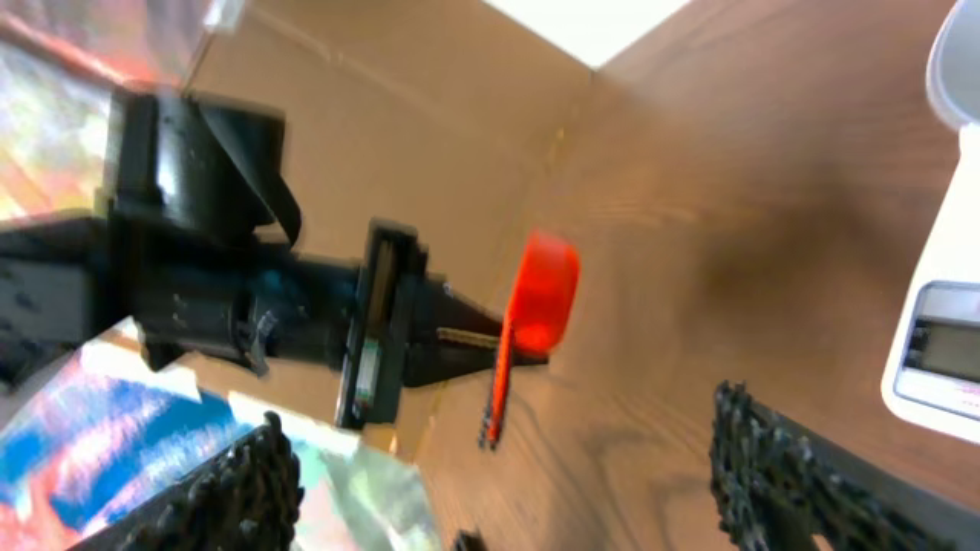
* **the orange-red scoop located at (539, 308) side relative to gripper (left/right):** right
* **the orange-red scoop located at (539, 308) depth along approach from the gripper tips (centimeters):** 14.2
